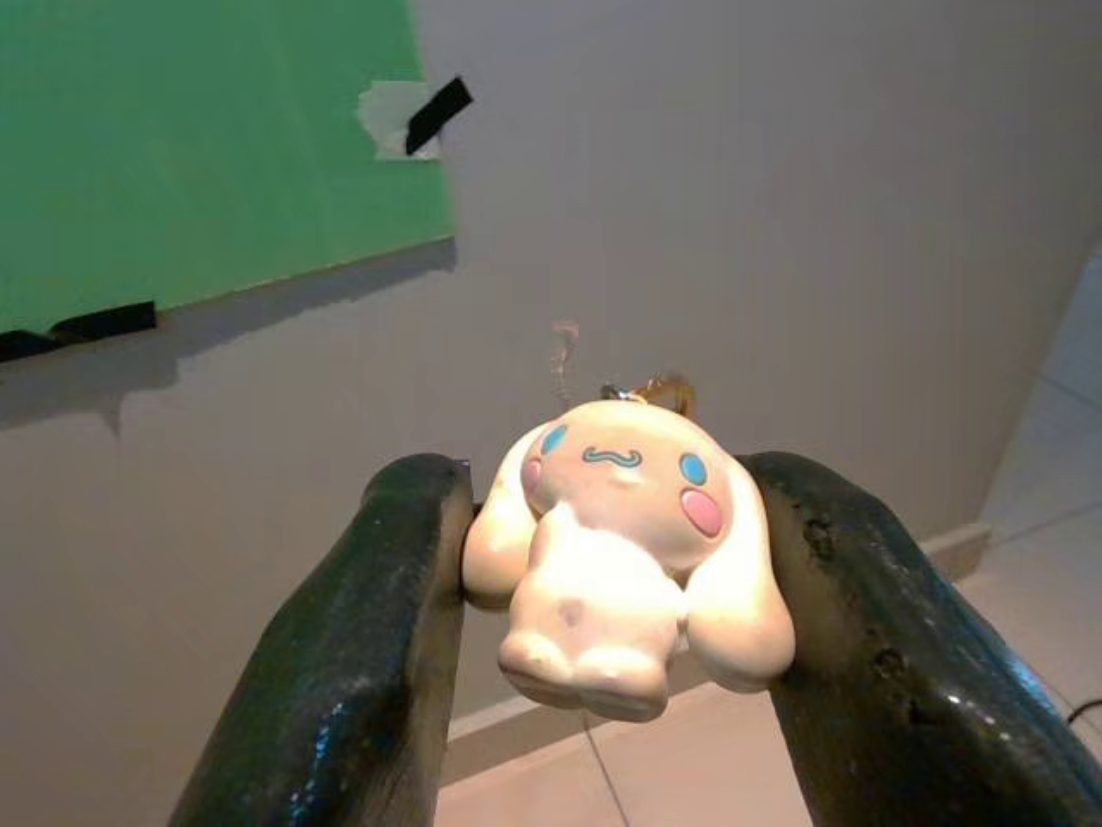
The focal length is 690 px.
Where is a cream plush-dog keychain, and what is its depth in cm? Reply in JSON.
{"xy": [612, 559], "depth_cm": 7.6}
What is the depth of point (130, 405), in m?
0.478
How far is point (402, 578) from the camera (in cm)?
6.7
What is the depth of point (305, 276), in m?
0.469
